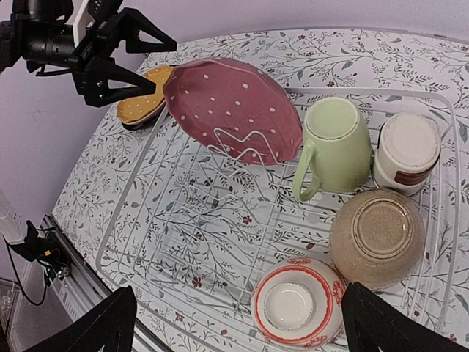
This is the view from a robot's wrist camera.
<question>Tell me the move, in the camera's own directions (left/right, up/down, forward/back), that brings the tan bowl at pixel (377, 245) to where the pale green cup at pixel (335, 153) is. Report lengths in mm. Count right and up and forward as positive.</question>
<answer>[-32, +84, +31]</answer>
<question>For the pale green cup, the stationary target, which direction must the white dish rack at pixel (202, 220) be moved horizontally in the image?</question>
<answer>right</answer>
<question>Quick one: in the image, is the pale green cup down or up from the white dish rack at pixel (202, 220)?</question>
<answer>up</answer>
